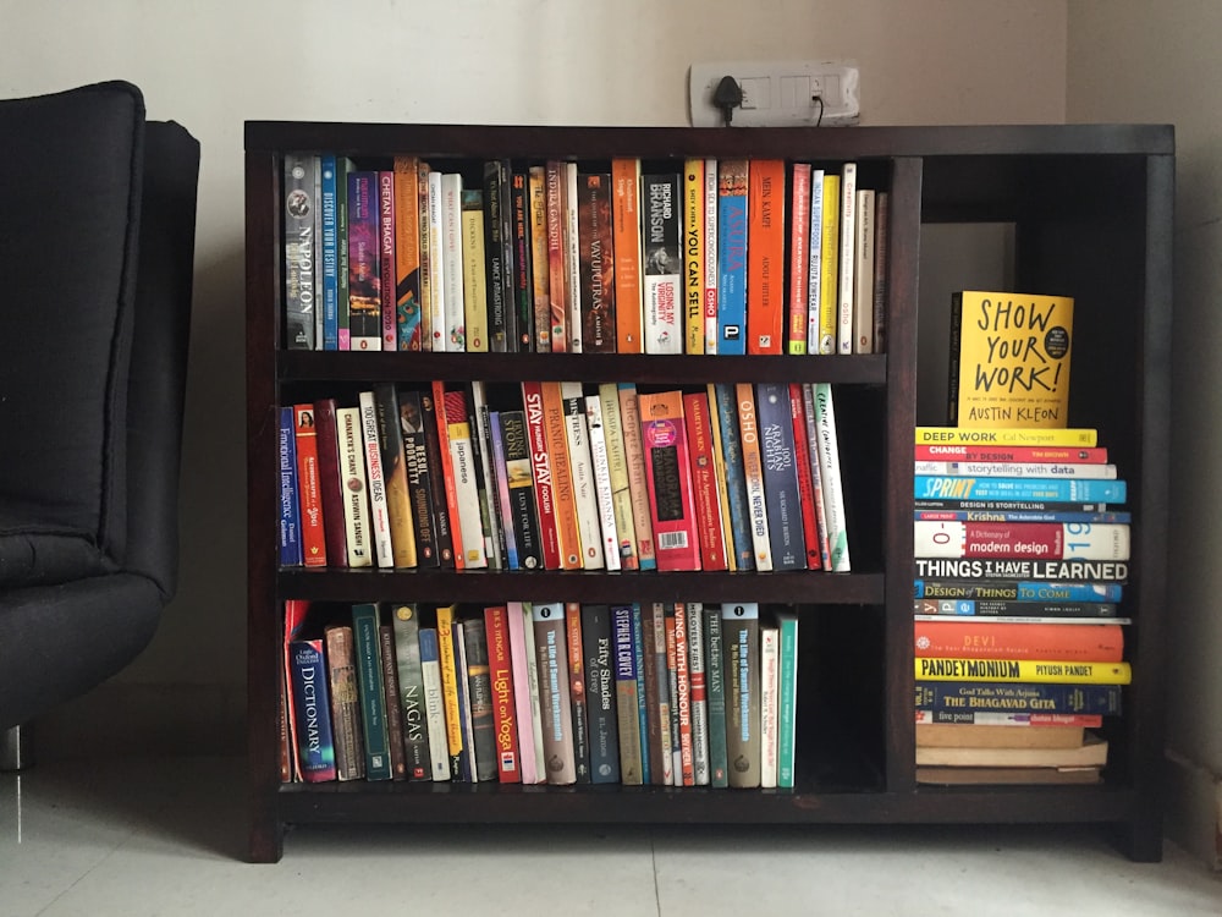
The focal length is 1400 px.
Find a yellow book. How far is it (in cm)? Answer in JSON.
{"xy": [1023, 671], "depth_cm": 146.7}
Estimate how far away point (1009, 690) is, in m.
1.47
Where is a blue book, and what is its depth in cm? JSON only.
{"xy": [1016, 489], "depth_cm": 146.8}
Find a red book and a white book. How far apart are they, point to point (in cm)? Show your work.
Red book: at (1019, 641), depth ≈ 146.7 cm
White book: at (709, 254), depth ≈ 146.3 cm
Offset in the image plane ≈ 51.7 cm
Depth offset = 146.7 - 146.3 = 0.4 cm
Total distance = sqrt(offset in the image plane^2 + depth offset^2) = sqrt(51.7^2 + 0.4^2) = 51.7 cm
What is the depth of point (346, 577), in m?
1.45
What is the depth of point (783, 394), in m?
1.47
